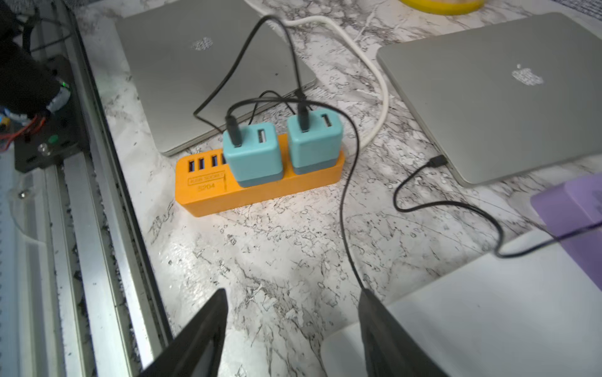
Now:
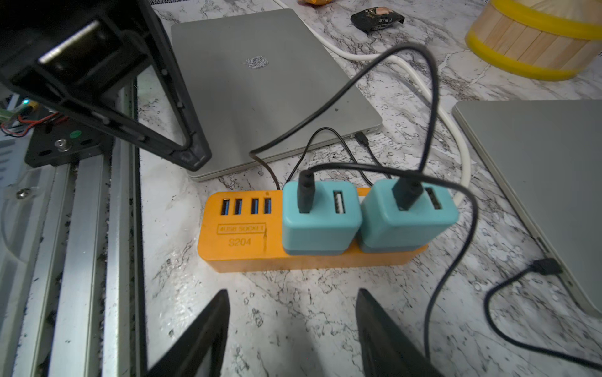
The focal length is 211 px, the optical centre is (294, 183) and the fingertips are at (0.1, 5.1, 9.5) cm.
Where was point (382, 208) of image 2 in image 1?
[291, 134]
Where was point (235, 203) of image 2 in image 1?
[199, 162]
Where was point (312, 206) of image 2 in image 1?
[242, 141]
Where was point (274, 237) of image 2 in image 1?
[231, 178]
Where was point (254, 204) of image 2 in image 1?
[213, 159]
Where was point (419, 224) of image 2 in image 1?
[317, 139]
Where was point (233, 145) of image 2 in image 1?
[192, 121]
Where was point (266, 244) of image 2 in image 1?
[226, 184]
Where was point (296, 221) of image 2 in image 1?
[232, 153]
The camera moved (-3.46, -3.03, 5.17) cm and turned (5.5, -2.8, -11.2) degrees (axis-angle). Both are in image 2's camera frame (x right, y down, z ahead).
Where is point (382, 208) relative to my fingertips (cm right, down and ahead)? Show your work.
Match in image 1: (291, 134)
Lens distortion: small
Without the rotation = (291, 134) rotated by (-5.5, 2.8, 11.2) degrees = (309, 156)
Parallax in x = 309 − 382 = -73 px
Pixels from centre = 309 − 294 = 15 px
Depth = (focal length × move right − pixels from centre × move ahead) / parallax = (211 × (-3.46) − 15 × 5.17) / (-73) = (-730.06 − 77.55) / (-73) = -807.61 / (-73) = 11.1 cm
Right of the camera = (x − centre x) × depth / focal length = (382 − 294) × 11.1 / 211 = 4.6 cm
Down from the camera = (y − centre y) × depth / focal length = (208 − 183) × 11.1 / 211 = 1.3 cm
Offset = (right, down, depth) − fingertips = (4.6, 1.3, 11.1) − (0.1, 5.1, 9.5) = (4.5, -3.8, 1.6) cm
Is that point where the fingertips would close? no
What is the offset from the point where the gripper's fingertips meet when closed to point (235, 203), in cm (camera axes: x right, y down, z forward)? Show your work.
Match in image 1: (199, 162)
Lens distortion: small, but non-square pixels can throw off triangulation
Estimated depth ≈ 15.7 cm
Right of the camera ≈ -4.3 cm
Down from the camera ≈ 1.3 cm
Offset = (right, down, depth) − fingertips = (-4.3, 1.3, 15.7) − (0.1, 5.1, 9.5) = (-4.4, -3.8, 6.2) cm
Is that point where the fingertips would close? no
